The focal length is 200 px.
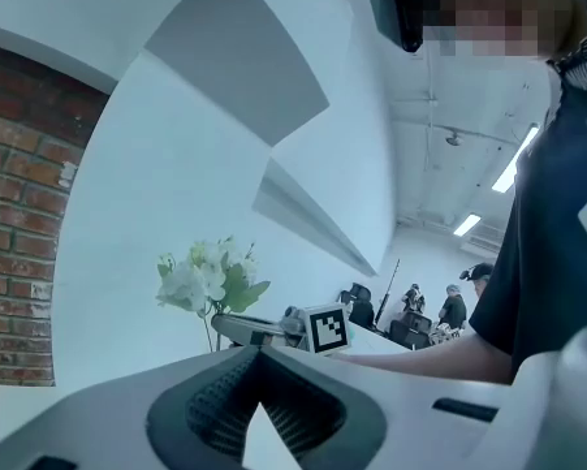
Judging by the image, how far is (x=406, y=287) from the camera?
408.6cm

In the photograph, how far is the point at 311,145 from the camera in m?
0.785

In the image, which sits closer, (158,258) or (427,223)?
(158,258)

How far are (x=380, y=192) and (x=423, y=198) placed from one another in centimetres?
195.7

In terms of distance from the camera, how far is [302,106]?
0.458m

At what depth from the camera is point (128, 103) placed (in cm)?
23.3

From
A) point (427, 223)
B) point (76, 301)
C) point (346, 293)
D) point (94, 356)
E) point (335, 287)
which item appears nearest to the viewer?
point (76, 301)

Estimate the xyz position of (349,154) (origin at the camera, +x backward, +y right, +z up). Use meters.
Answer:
(-1.166, 0.344, 0.484)

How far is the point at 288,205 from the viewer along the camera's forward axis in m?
1.010

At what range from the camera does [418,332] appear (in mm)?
1731

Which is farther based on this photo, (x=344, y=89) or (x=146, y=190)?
(x=344, y=89)

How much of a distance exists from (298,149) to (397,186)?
340.0cm

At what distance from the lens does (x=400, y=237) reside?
178.45 inches

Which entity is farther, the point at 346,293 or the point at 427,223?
the point at 427,223

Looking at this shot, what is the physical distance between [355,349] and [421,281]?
3.703m

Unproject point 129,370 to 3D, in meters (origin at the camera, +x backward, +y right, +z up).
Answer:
(-0.308, -0.379, -0.325)

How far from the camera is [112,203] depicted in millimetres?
253

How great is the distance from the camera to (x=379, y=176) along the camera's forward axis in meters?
1.985

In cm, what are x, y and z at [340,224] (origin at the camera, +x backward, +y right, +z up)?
(-129.5, 30.4, 6.8)

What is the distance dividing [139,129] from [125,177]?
3.58 inches

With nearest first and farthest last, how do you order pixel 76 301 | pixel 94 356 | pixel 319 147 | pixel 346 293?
pixel 76 301 < pixel 94 356 < pixel 319 147 < pixel 346 293

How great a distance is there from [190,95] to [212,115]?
0.211 ft

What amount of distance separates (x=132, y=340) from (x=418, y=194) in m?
4.240
